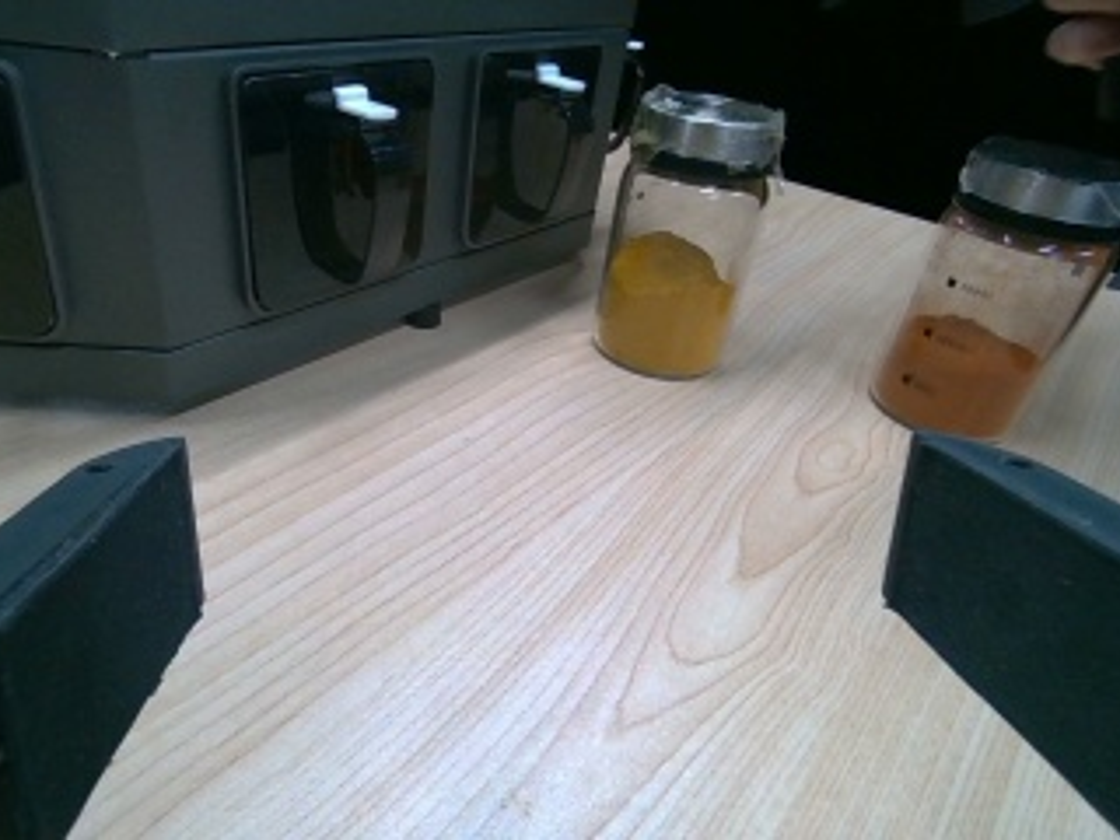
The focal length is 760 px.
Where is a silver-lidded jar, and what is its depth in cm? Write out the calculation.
Pixel: (705, 138)
Edges: (615, 219), (748, 250)
Size in the image = √((748 - 615)² + (250 - 219)²) = 137 px
Actual size ≈ 5.5 cm
Depth = focal length · actual size / size in the image = 760 · 5.5 / 137 = 30.5 cm
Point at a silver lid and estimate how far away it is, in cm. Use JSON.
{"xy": [1051, 183], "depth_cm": 25.9}
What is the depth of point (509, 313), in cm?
37.5
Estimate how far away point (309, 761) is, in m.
0.173
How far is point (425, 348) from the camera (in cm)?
33.9
